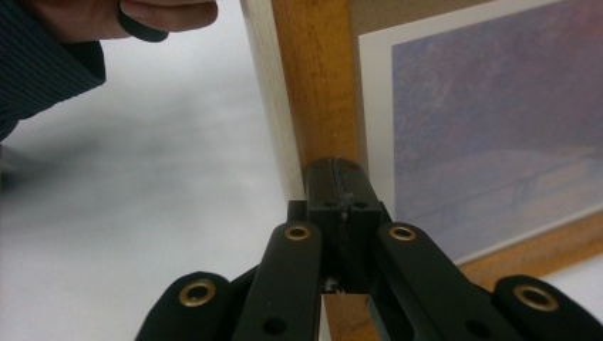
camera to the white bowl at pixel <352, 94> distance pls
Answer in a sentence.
I can't tell, because I don't see any white bowl.
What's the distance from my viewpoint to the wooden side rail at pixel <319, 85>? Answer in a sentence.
The depth of the wooden side rail at pixel <319, 85> is 9.6 cm.
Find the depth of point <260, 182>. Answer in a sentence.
Along the camera's viewing axis, point <260, 182> is 23.9 cm out.
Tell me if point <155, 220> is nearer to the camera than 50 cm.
yep
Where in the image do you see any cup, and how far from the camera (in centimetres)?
The camera can't see the cup from here.
